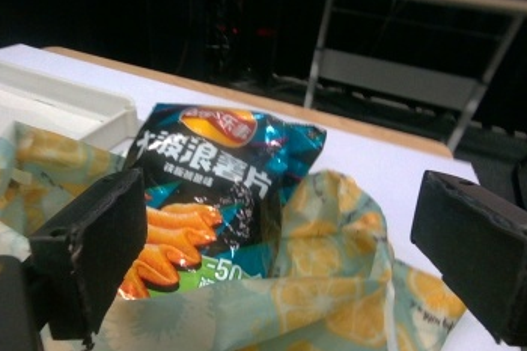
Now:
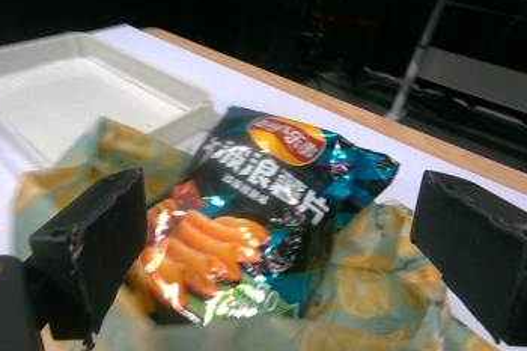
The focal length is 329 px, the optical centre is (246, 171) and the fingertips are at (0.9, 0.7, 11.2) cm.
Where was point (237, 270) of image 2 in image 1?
[194, 253]
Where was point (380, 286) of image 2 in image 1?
[329, 249]
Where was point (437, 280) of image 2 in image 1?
[378, 222]
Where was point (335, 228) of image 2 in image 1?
[280, 202]
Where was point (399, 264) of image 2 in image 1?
[343, 219]
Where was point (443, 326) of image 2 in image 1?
[391, 256]
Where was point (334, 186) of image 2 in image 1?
[272, 162]
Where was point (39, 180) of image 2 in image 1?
out of view
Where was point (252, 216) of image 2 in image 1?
[200, 199]
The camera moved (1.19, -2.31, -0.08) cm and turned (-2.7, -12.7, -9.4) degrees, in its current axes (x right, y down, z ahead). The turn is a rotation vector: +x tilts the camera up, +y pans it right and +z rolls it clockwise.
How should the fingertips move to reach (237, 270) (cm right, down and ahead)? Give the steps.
Match in image 1: (194, 253)
Lens distortion: small
Without the rotation = (194, 253) rotated by (2.7, 12.7, 9.4) degrees = (256, 232)
Shift in y = 232 - 270 = -38 px
Pixels from centre = 232 - 171 = 61 px
Depth = (focal length * move down - pixels from centre * move ahead) / shift = (329 * (-2.31) - 61 * (-0.08)) / (-38) = (-759.99 - (-4.88)) / (-38) = -755.11 / (-38) = 19.9 cm
Right of the camera = (x - centre x) * depth / focal length = (237 - 246) * 19.9 / 329 = -0.5 cm
Down from the camera = (y - centre y) * depth / focal length = (270 - 171) * 19.9 / 329 = 6.0 cm
From the fingertips = (right, down, depth) - fingertips = (-0.5, 6.0, 19.9) - (0.9, 0.7, 11.2) = (-1.4, 5.3, 8.7) cm
Is that point where the fingertips would close? no
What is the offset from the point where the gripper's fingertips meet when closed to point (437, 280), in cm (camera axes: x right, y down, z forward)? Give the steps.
Match in image 1: (378, 222)
Lens distortion: small
Without the rotation = (378, 222) rotated by (2.7, 12.7, 9.4) degrees = (460, 241)
Shift in y = 241 - 280 = -39 px
Pixels from centre = 241 - 171 = 70 px
Depth = (focal length * move down - pixels from centre * move ahead) / shift = (329 * (-2.31) - 70 * (-0.08)) / (-39) = (-759.99 - (-5.6)) / (-39) = -754.39 / (-39) = 19.3 cm
Right of the camera = (x - centre x) * depth / focal length = (437 - 246) * 19.3 / 329 = 11.2 cm
Down from the camera = (y - centre y) * depth / focal length = (280 - 171) * 19.3 / 329 = 6.4 cm
From the fingertips = (right, down, depth) - fingertips = (11.2, 6.4, 19.3) - (0.9, 0.7, 11.2) = (10.3, 5.7, 8.1) cm
Is that point where the fingertips would close? no
